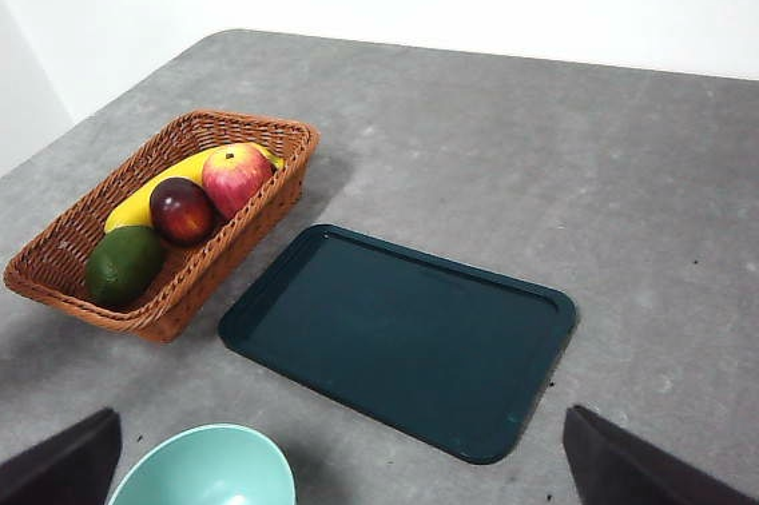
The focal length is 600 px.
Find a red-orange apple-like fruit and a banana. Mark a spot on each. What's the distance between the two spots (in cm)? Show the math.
Red-orange apple-like fruit: pixel (235, 179), depth ≈ 57.1 cm
Banana: pixel (144, 191), depth ≈ 61.8 cm
Offset in the image plane ≈ 10.1 cm
Depth offset = 61.8 - 57.1 = 4.7 cm
Distance = sqrt(offset in the image plane^2 + depth offset^2) = sqrt(10.1^2 + 4.7^2) = 11.1 cm
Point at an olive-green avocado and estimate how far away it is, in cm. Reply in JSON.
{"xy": [124, 262], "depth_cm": 54.3}
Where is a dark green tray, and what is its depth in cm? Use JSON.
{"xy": [398, 337], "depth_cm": 49.0}
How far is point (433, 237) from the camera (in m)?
0.57
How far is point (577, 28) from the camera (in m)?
0.72
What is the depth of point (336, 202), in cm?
63.6
